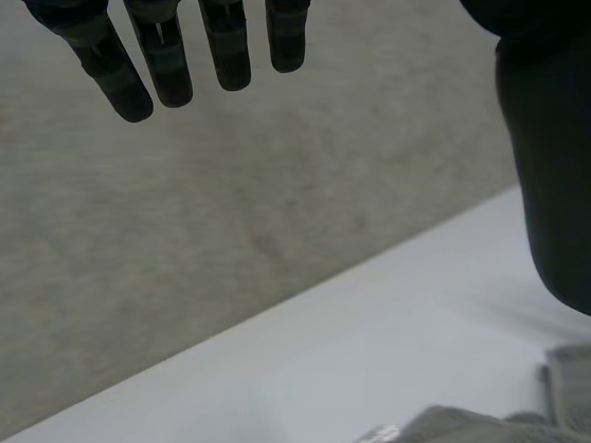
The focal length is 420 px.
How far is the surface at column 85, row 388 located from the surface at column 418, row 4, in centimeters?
85.1 cm
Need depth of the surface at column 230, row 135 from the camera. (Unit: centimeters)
65.0 cm
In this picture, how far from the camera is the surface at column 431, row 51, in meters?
0.781 m
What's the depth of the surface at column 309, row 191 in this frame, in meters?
0.714 m
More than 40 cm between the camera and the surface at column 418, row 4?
yes
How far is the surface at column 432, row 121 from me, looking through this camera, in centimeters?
79.9 cm
